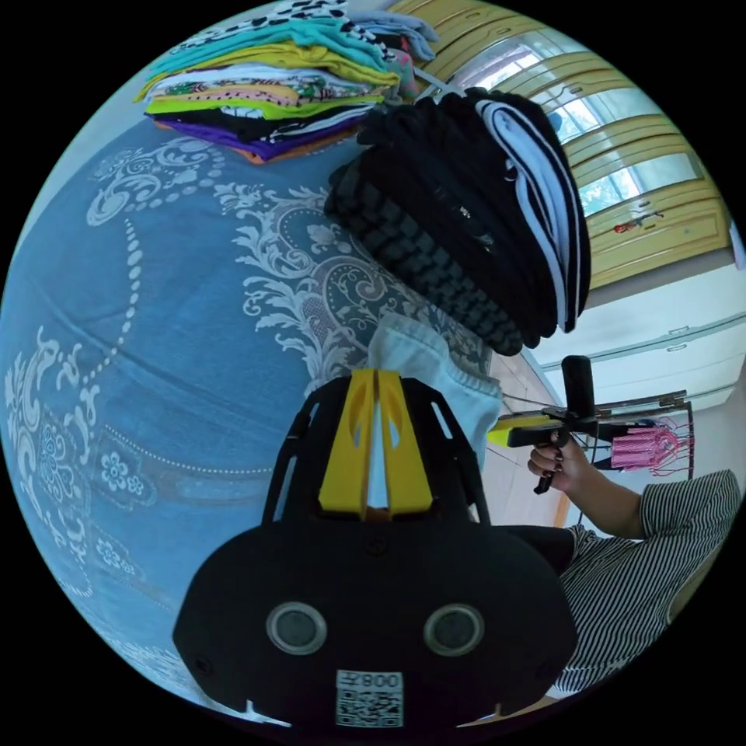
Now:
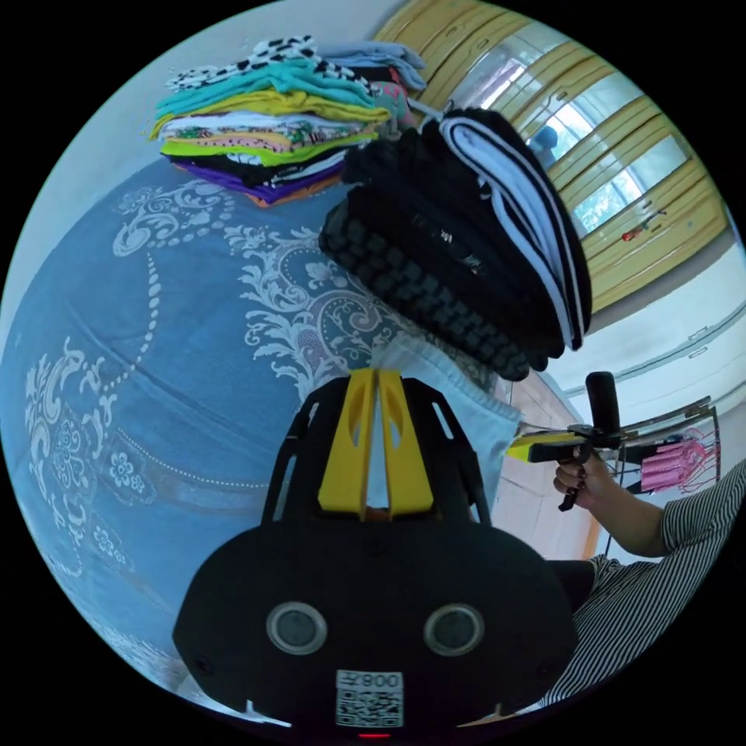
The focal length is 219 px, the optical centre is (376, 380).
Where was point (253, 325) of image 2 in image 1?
[252, 293]
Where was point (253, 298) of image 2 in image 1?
[251, 262]
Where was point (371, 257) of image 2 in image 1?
[383, 224]
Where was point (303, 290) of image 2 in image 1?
[306, 254]
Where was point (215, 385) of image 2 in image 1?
[213, 362]
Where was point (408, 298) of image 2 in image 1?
[417, 269]
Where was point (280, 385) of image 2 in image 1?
[287, 360]
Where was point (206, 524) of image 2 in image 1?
[217, 518]
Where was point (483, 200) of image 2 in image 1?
[507, 182]
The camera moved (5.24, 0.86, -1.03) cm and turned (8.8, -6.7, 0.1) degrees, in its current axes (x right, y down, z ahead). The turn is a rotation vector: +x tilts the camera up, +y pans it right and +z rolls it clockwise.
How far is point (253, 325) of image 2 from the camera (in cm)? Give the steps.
Match in image 1: (252, 293)
Lens distortion: too large to triangulate
Estimated depth ≈ 29.8 cm
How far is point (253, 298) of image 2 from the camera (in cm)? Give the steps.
Match in image 1: (251, 262)
Lens distortion: too large to triangulate
Estimated depth ≈ 30.7 cm
